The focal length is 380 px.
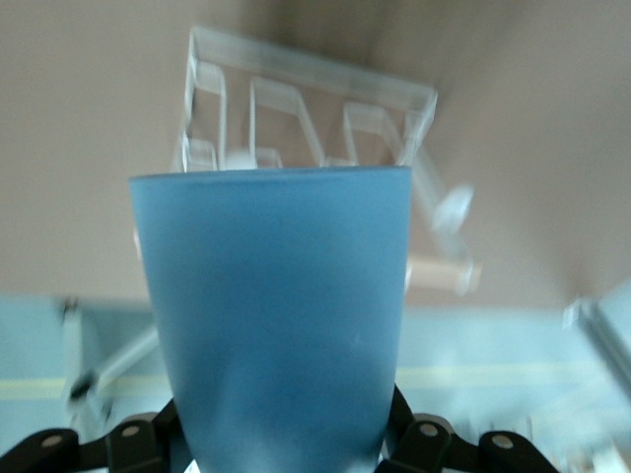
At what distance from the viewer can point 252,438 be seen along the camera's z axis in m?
0.101

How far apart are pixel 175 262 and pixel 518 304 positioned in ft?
2.532

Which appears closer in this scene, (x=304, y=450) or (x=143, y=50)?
(x=304, y=450)

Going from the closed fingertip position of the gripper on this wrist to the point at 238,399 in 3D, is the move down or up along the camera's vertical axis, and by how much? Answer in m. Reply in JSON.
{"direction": "up", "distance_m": 0.021}

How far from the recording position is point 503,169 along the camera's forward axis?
0.458 meters

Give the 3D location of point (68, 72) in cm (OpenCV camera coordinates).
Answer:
(-20.1, -13.6, 30.5)

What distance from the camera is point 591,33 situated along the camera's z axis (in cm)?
34.7

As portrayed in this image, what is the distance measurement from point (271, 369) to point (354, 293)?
2.8 cm

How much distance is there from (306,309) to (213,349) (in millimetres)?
25

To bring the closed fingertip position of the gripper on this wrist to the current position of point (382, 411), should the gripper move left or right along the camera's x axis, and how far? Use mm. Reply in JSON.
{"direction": "right", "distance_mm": 29}

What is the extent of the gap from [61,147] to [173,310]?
0.345 m

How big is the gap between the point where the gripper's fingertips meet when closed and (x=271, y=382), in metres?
0.073

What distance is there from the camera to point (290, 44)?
1.033ft

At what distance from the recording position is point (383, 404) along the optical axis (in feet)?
0.372

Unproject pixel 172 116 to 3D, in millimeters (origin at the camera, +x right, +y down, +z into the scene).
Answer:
(-133, -113, 345)

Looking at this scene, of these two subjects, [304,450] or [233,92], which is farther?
[233,92]

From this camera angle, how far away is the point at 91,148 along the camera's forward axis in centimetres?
35.6

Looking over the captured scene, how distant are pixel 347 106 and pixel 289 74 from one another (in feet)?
0.210

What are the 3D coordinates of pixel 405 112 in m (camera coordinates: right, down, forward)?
(0.086, -0.127, 0.378)

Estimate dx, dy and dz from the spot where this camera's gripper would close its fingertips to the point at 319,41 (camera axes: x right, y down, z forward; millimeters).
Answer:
(11, -228, 153)

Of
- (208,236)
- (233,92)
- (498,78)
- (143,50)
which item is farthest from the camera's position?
(498,78)

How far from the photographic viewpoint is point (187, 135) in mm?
359

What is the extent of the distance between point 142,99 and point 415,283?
1.511 feet

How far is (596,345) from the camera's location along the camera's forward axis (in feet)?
2.393

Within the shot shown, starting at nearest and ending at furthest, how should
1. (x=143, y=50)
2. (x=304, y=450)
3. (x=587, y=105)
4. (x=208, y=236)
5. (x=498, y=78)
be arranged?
1. (x=208, y=236)
2. (x=304, y=450)
3. (x=143, y=50)
4. (x=498, y=78)
5. (x=587, y=105)

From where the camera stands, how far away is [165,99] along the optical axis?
332mm

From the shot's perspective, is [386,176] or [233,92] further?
[233,92]
